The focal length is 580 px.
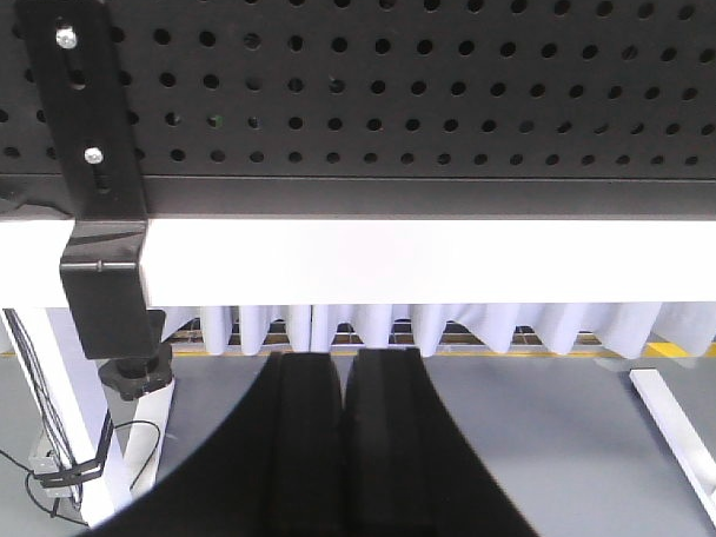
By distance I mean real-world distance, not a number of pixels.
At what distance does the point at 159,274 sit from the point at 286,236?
0.190 feet

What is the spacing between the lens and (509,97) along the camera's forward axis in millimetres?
242

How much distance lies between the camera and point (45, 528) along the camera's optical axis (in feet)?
3.250

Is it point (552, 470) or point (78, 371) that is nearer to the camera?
point (78, 371)

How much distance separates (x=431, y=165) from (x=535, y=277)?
7.0 centimetres

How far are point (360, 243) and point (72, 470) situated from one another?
69.0cm

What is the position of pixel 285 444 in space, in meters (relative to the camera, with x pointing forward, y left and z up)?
(0.082, 0.010, -0.025)

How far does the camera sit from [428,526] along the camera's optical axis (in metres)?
0.068

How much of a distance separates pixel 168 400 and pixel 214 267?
3.321ft

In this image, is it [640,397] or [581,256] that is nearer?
[581,256]

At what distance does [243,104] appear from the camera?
0.235 m

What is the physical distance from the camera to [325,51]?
22.3 cm

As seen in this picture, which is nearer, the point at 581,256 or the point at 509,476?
the point at 581,256

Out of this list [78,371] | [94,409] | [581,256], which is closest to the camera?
[581,256]

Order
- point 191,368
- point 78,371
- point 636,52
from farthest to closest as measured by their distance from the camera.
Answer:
point 191,368 → point 78,371 → point 636,52

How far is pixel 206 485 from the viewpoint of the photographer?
72 millimetres

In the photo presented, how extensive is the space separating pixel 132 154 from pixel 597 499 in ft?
3.728

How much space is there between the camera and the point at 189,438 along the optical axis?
114.4cm

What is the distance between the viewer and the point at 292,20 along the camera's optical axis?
0.215 m

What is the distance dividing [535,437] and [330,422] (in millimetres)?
1228

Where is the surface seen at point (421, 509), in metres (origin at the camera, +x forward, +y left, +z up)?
(0.071, -0.007, -0.029)

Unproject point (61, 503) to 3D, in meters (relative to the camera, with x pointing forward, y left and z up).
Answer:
(1.022, 0.516, -0.409)

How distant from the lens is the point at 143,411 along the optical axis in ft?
3.757
